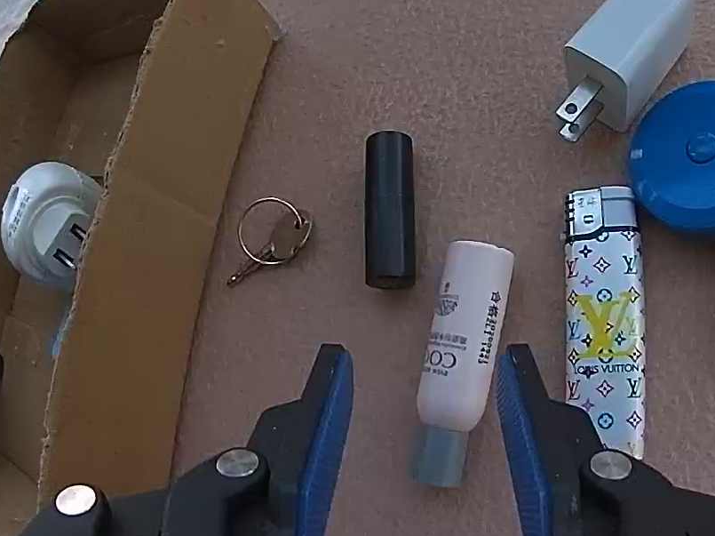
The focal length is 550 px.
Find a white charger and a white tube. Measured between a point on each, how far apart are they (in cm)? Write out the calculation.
White charger: pixel (620, 56), depth ≈ 14.5 cm
White tube: pixel (462, 353), depth ≈ 14.9 cm
Gap in the image plane ≈ 9.5 cm
Depth gap = 14.9 - 14.5 = 0.4 cm
Total distance = sqrt(gap in the image plane^2 + depth gap^2) = sqrt(9.5^2 + 0.4^2) = 9.5 cm
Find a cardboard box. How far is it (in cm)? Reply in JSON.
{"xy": [170, 24], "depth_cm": 17.1}
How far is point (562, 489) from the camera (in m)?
0.07
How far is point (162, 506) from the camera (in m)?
0.07
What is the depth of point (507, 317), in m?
0.17
